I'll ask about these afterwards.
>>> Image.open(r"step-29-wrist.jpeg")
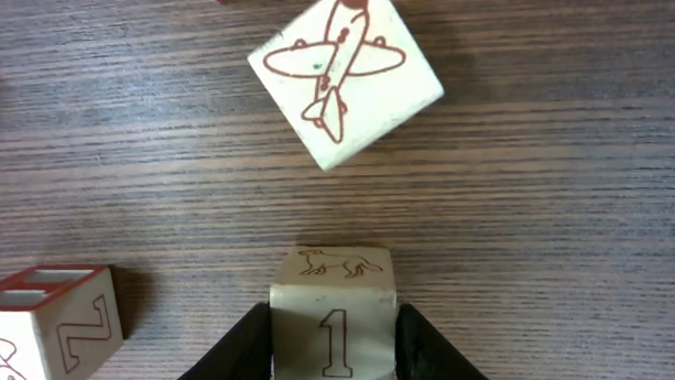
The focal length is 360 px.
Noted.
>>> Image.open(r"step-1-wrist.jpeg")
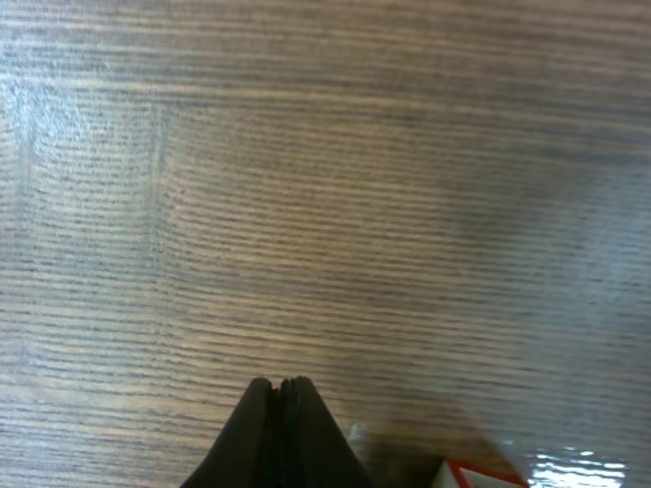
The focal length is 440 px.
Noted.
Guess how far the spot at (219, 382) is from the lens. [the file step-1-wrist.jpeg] 13.2 cm
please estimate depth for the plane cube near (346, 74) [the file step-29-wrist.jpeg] 7.1 cm
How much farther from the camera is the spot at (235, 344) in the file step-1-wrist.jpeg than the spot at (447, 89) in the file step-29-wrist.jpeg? 3.0 cm
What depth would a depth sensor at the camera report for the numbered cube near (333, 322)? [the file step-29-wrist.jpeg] 8.1 cm
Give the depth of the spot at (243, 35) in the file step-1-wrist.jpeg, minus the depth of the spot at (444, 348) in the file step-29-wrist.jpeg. 4.7 cm
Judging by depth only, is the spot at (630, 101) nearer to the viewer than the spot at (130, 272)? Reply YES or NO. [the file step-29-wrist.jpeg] YES
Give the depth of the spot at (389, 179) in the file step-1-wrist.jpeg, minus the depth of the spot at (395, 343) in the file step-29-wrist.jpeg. 3.8 cm
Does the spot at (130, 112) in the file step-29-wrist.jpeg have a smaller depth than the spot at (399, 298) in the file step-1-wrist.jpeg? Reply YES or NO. YES
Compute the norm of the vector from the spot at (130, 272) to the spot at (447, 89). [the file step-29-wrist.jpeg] 11.7 cm
